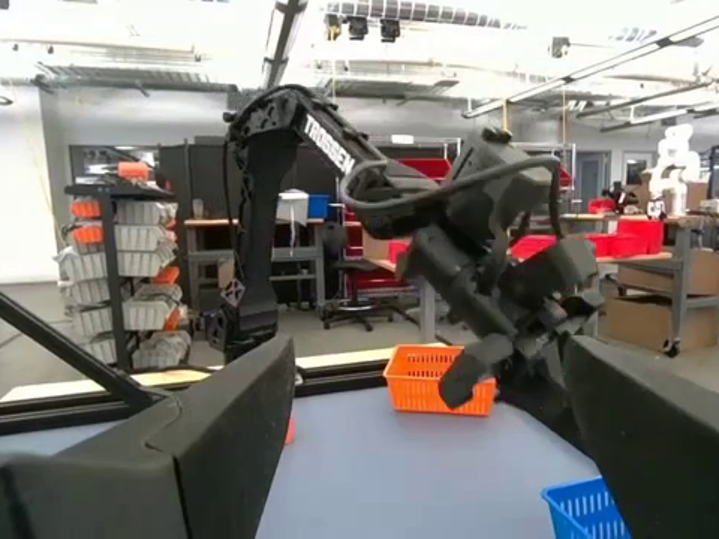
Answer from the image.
### With point column 89, row 232 as zero, what's the depth of point column 23, row 264? Answer in m. Tell me briefly.
2.52 m more distance.

### With point column 161, row 216 as zero, what's the depth of point column 545, row 107? Answer in m. Tell me briefly.
2.29 m more distance.

### With point column 312, row 397 as zero, what's the depth of point column 436, row 62? Answer in m. Tell me briefly.
4.02 m more distance.

### Please estimate how far point column 545, row 107 lies from point column 312, row 397. Answer in m. Tell me briefly.
About 5.08 m apart.

### What's the distance from my viewpoint to point column 213, row 89? Answer in m. Tell me briefly.
Estimated at 5.09 m.

